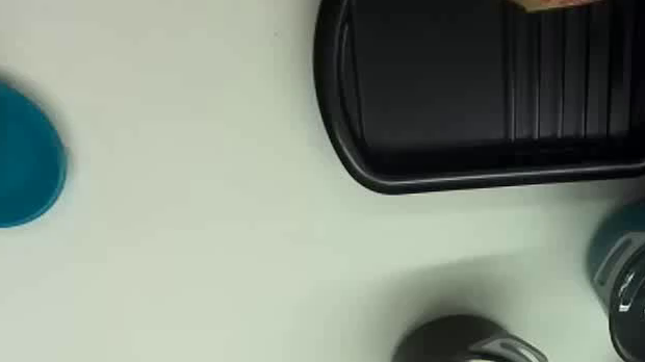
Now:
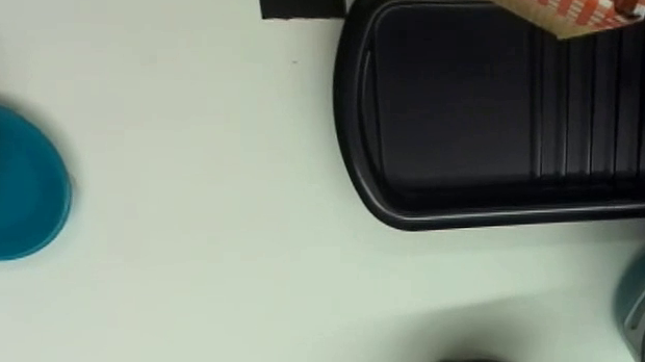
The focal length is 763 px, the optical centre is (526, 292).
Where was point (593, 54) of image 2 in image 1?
[563, 22]
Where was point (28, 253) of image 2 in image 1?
[27, 219]
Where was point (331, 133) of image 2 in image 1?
[312, 102]
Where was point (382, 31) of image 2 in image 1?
[359, 3]
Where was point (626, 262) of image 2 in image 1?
[597, 221]
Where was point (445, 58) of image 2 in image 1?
[421, 28]
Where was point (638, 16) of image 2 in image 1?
out of view
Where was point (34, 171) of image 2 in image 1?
[30, 142]
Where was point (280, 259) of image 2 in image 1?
[268, 222]
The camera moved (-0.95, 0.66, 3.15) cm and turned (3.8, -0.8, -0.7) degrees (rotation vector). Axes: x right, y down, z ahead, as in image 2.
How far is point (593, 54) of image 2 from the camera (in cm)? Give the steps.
Same point in image 1: (563, 22)
Lens distortion: small
Without the rotation = (563, 22) rotated by (-3.8, 0.8, 0.7) degrees = (576, 78)
Parallax in y = 78 − 54 = 24 px
Pixels from centre = 78 − 292 = -214 px
Depth = (focal length × move down − pixels from centre × move ahead) ÷ parallax = (763 × 0.66 − (-214) × 3.15) ÷ 24 = (503.58 − (-674.1)) ÷ 24 = 1177.68 ÷ 24 = 49.1 cm
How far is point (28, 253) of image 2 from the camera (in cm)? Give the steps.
Same point in image 1: (27, 219)
Lens distortion: small
Without the rotation = (27, 219) rotated by (-3.8, 0.8, 0.7) degrees = (45, 264)
Parallax in x = 45 − 28 = 17 px
Pixels from centre = 45 − 526 = -481 px
Depth = (focal length × move right − pixels from centre × move ahead) ÷ parallax = (763 × (-0.95) − (-481) × 3.15) ÷ 17 = (-724.85 − (-1515.15)) ÷ 17 = 790.3 ÷ 17 = 46.5 cm
